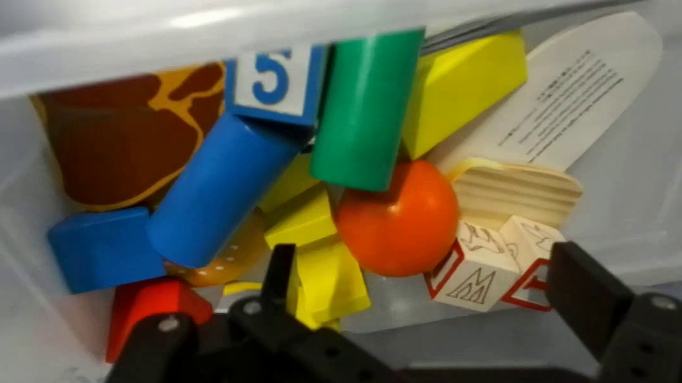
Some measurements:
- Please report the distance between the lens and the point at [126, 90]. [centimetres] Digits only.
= 16.5
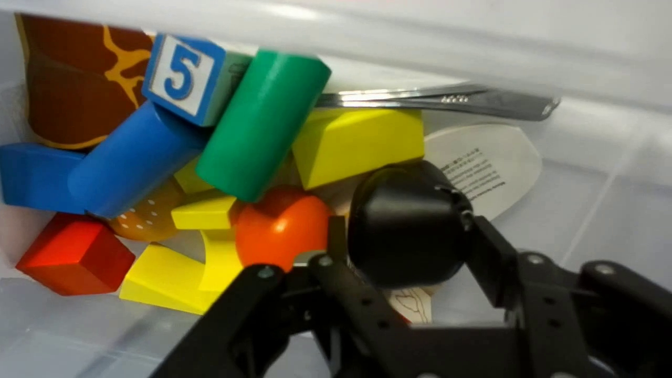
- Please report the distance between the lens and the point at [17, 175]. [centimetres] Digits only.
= 18.1
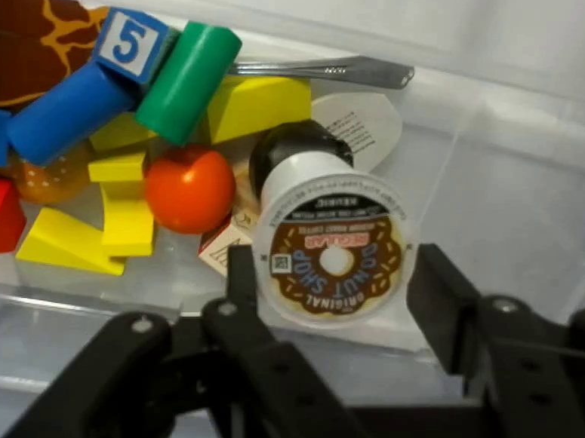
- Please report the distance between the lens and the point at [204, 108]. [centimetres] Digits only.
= 26.5
